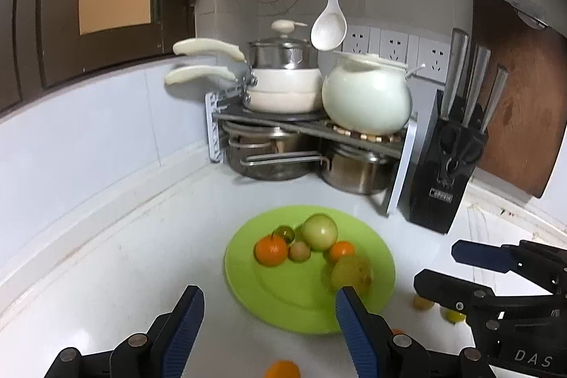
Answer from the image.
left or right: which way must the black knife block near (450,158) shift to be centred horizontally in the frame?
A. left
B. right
A

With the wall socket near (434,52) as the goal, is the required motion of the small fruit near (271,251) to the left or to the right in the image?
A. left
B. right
B

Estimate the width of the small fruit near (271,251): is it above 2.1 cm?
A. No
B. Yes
B

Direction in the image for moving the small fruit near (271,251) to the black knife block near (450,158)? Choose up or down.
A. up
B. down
A

